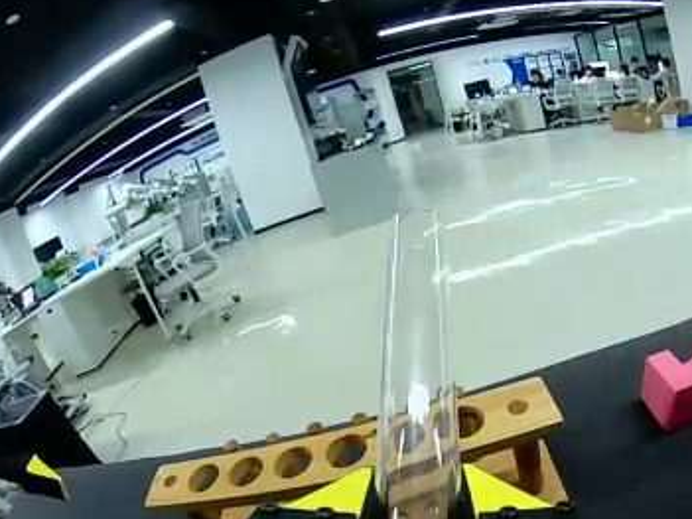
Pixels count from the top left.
Which one's further back, the surface at 162,389 or the surface at 160,22?
a. the surface at 160,22 b. the surface at 162,389
=> a. the surface at 160,22
how far is it the surface at 681,237 to the surface at 140,214
a. 9.37 m b. 4.92 m
=> b. 4.92 m
The surface at 186,464 is less than 0.41 m from camera, true?
a. Yes b. No
=> a. Yes
What is the depth value of the surface at 681,237?
a. 13.33 m b. 6.98 m c. 3.65 m d. 1.91 m
=> d. 1.91 m
Work out how far the surface at 474,79 is from the camera's viewpoint.
a. 12.60 m b. 5.98 m
=> b. 5.98 m
Is the surface at 166,105 more remote from the camera than the surface at 140,214?
a. No b. Yes
=> b. Yes
How distant is the surface at 162,389 from the surface at 186,464?
a. 3.99 m b. 2.43 m c. 6.56 m
=> b. 2.43 m
The surface at 474,79 to the surface at 160,22, how far?
a. 4.71 m b. 1.61 m c. 2.75 m
=> a. 4.71 m
